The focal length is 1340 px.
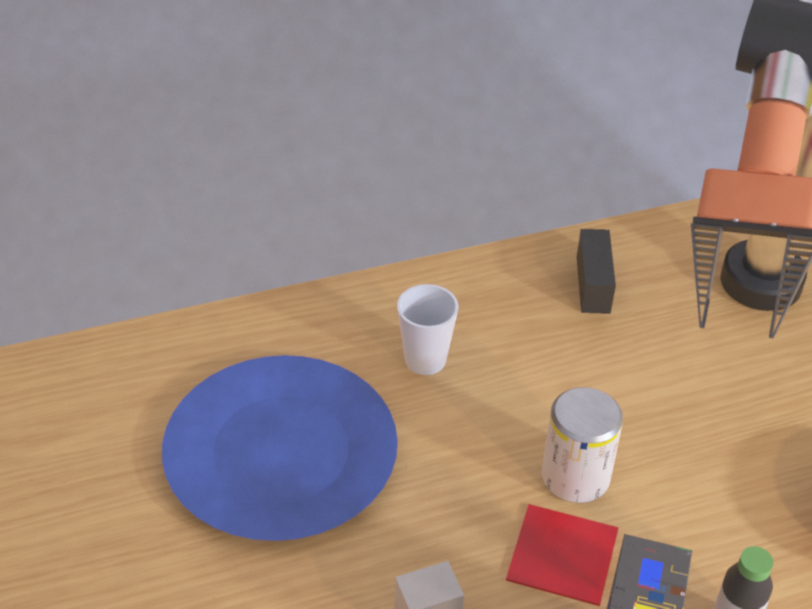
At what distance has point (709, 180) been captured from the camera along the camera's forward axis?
1.226 metres

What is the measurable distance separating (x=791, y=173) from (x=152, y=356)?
0.754 metres

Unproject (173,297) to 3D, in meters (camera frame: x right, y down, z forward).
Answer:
(-0.457, -0.014, 2.631)

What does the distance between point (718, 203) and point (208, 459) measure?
23.92 inches

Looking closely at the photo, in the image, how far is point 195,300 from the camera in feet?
8.615

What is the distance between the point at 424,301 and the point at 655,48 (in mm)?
1924

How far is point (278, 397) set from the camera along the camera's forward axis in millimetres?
1513

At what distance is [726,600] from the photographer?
1263 mm

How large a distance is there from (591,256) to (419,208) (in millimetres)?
1233

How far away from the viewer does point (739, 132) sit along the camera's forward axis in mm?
3034

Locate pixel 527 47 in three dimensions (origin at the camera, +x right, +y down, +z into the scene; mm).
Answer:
(295, -624, 3250)

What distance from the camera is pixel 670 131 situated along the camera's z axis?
3032 millimetres

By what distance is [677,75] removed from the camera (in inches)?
125.29

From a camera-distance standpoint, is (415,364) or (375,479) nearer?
(375,479)

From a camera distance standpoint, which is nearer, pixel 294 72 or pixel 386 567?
pixel 386 567

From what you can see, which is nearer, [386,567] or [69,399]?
[386,567]

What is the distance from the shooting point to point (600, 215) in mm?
2827

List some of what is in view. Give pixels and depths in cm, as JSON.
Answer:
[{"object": "plate", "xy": [279, 447], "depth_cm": 146.3}, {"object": "cup", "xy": [426, 340], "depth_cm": 149.4}]
